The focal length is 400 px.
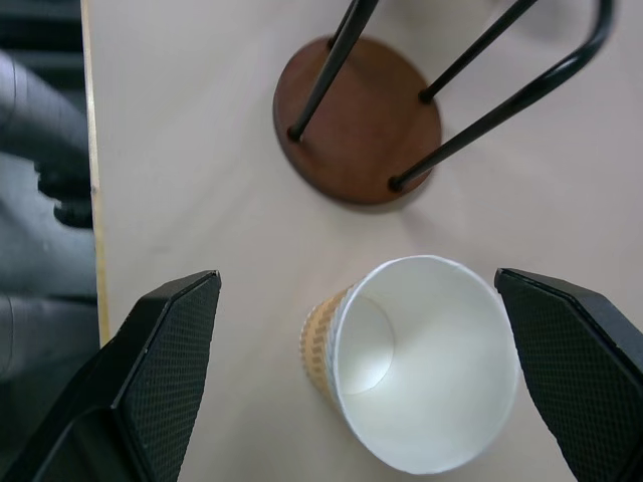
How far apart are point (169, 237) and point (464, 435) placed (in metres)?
0.157

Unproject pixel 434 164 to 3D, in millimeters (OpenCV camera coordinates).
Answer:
(55, -37, 187)

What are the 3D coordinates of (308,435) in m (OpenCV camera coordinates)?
(-0.005, 0.098, 0.200)

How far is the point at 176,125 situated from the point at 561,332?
19.7 cm

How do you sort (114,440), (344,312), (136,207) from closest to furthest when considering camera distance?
(114,440)
(344,312)
(136,207)

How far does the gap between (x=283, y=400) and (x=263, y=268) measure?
0.068 m

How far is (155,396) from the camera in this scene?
0.209ft

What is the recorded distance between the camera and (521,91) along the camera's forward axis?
13.6cm

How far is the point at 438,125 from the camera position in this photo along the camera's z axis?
24.8 centimetres

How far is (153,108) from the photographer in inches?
8.08

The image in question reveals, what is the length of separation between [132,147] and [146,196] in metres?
0.027

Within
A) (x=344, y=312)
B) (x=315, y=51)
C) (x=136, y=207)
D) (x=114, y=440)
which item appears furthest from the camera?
(x=315, y=51)

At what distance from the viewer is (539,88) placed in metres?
0.131

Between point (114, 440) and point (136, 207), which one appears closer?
point (114, 440)

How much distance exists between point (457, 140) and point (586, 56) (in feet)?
0.168

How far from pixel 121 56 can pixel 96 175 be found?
0.066 m

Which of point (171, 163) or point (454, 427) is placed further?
point (171, 163)

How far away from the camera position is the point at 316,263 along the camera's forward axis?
21.8 cm

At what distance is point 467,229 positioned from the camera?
0.251 m

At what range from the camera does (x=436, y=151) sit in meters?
0.180

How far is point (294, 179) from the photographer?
0.728 feet

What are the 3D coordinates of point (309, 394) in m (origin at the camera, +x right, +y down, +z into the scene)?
(-0.005, 0.079, 0.205)
